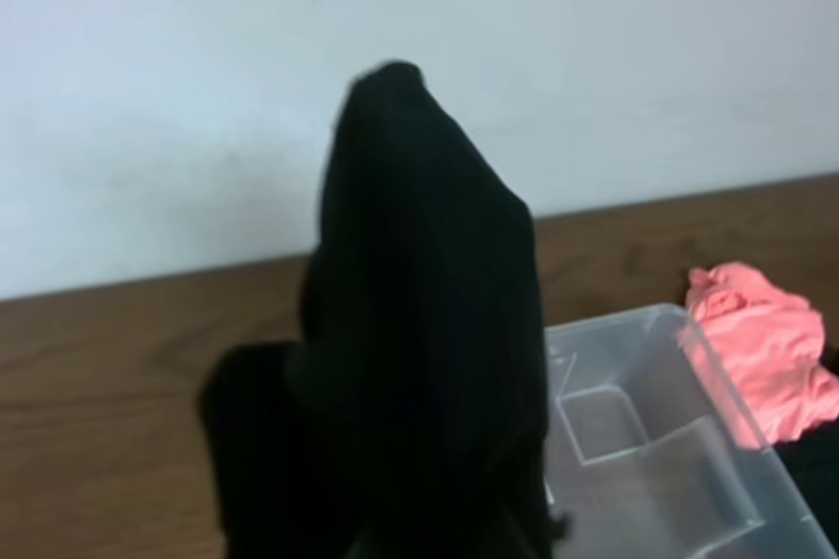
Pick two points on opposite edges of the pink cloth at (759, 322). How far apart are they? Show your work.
Real size ~ 19.7 cm
Endpoints: (724, 264), (820, 422)
Size in pixels = sqrt((820 - 724)**2 + (422 - 264)**2) = 185 px
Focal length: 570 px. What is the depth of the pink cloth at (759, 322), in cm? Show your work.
Depth = focal length * real size / size in pixels = 570 * 19.7 / 185 = 60.7 cm
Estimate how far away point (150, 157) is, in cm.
49.2
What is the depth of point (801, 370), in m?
0.563
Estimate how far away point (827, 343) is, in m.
0.633
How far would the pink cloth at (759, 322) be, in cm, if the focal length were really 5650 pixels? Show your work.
Depth = focal length * real size / size in pixels = 5650 * 19.7 / 185 = 601.6 cm
